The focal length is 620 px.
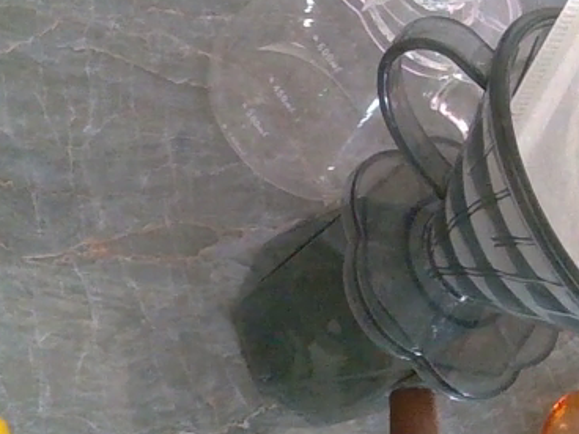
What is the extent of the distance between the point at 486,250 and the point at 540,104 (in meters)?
0.039

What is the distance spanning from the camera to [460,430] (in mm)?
313

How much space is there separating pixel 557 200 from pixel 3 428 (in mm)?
114

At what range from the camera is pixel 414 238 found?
0.689ft

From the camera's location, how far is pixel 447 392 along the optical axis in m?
0.196

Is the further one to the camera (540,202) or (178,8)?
(178,8)

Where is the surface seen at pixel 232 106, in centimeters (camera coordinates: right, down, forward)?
(-3.0, -5.8, 32.3)

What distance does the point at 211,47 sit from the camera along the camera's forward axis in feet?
1.088

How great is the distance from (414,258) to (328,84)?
0.181m

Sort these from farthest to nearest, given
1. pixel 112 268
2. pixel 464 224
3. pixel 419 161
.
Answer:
1. pixel 112 268
2. pixel 419 161
3. pixel 464 224

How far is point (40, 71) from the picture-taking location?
11.04 inches

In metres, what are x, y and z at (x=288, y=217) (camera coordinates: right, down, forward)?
(0.000, 0.000, 0.314)

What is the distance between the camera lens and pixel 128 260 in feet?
0.875

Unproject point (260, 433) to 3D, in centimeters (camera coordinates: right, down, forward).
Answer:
(-1.2, 9.3, 26.5)

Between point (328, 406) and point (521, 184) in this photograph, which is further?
point (328, 406)

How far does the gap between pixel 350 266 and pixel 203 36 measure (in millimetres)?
185

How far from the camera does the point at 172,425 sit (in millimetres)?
249

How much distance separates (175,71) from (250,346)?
143 millimetres

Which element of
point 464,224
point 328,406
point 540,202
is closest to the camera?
point 540,202

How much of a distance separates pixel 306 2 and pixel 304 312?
0.647 ft

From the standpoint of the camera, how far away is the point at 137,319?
0.259 metres

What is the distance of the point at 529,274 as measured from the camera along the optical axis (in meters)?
0.144
